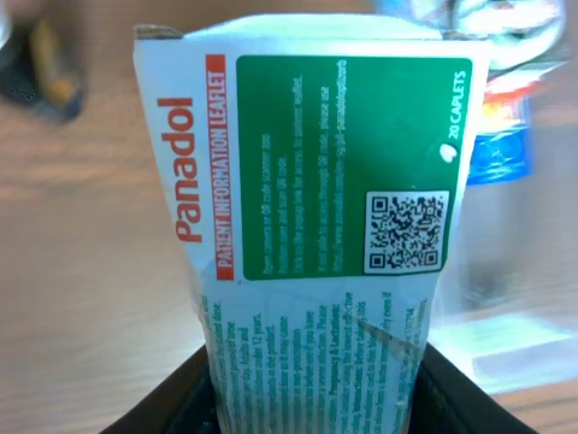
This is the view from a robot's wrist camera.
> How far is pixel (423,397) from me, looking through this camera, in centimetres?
7.3 centimetres
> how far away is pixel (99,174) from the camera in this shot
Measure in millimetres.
281 millimetres
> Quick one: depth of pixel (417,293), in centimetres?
6.9 centimetres
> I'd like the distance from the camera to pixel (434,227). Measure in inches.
2.6 inches
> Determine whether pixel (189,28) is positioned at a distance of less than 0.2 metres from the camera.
Nope
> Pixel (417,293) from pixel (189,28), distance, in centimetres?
28.7 centimetres
